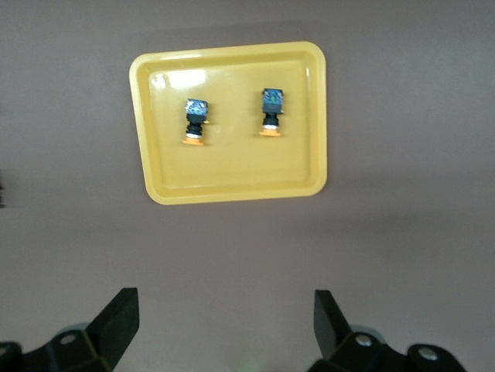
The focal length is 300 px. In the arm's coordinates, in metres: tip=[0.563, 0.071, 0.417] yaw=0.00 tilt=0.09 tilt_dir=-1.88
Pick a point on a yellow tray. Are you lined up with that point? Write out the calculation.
Yellow tray: at (241, 164)
Where the gripper would land: (247, 173)
Offset right in the image ~ -0.011 m
Offset up in the image ~ 0.018 m
Image right, in the arm's axes = (cos(yaw), sin(yaw)) = (cos(0.00), sin(0.00)) = (1.000, 0.000)
Image up, in the arm's axes = (-sin(yaw), cos(yaw)) = (0.000, 1.000)
Move = offset right * image right + offset up * image up = -0.011 * (1.000, 0.000) + 0.018 * (0.000, 1.000) = (-0.011, 0.018) m
Goal = tip + move = (0.563, 0.071) + (-0.011, 0.018) = (0.552, 0.089) m
Distance to move = sqrt((-0.011)**2 + 0.018**2) = 0.021 m
Lined up (within 0.02 m)? 0.021 >= 0.02, so no
